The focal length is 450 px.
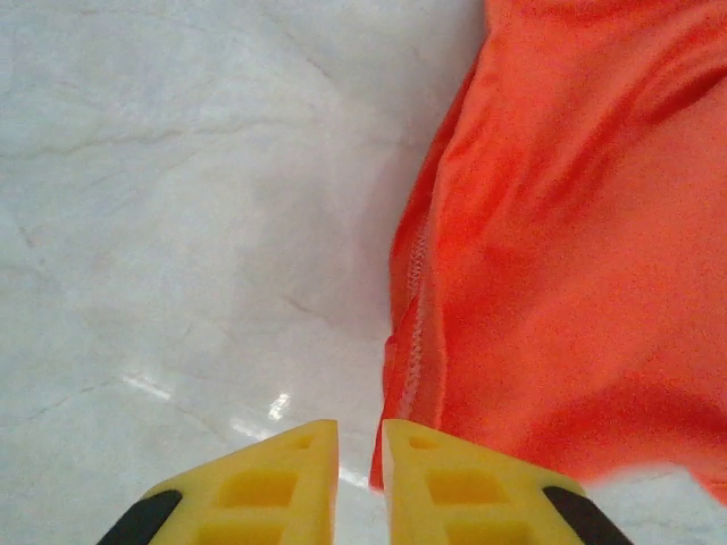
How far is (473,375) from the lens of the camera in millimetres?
214

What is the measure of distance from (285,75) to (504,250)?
0.127 m

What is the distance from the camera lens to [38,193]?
18.0cm

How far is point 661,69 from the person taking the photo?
0.209 m

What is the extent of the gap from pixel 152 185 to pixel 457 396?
167 millimetres

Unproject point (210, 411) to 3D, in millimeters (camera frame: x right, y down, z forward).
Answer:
(-67, 63, 205)

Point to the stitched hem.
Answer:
[411,329]

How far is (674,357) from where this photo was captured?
230mm

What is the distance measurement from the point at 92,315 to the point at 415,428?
0.541ft

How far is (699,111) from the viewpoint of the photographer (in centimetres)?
21.5

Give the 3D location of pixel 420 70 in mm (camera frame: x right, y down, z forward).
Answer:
(28, -89, 194)

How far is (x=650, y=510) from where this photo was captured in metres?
0.251

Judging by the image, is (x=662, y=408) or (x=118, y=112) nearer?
(x=118, y=112)

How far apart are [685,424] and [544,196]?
0.473 ft

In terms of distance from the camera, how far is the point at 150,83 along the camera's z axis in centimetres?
17.9

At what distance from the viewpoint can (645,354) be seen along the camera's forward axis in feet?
0.749

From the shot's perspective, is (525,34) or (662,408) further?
(662,408)

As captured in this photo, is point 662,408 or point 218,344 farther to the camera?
point 662,408
